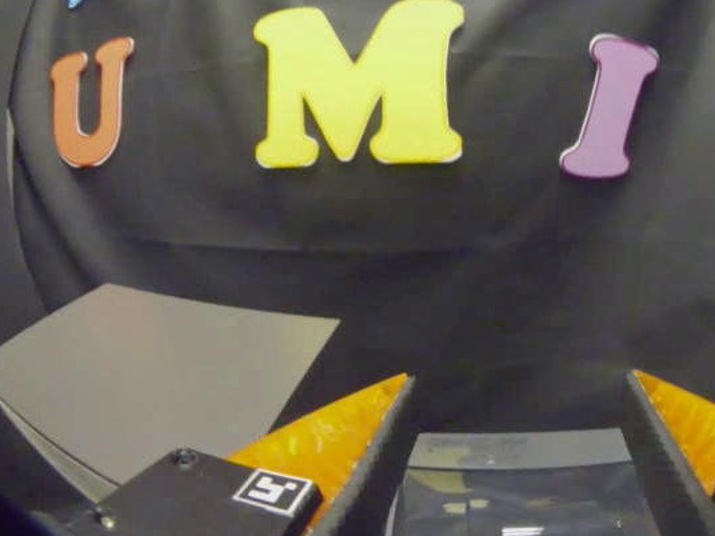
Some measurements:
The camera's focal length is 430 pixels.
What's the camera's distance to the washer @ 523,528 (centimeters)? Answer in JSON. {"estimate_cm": 40.9}
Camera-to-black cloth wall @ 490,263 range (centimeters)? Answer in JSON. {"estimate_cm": 73.5}
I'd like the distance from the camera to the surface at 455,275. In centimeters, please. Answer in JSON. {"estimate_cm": 76.0}
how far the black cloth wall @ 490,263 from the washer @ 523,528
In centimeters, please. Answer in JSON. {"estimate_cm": 51.2}
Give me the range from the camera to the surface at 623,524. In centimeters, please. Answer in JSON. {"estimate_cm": 37.7}
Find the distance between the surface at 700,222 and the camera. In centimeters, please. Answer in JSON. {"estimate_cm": 56.3}
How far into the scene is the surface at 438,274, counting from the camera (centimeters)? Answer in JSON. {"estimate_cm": 76.6}
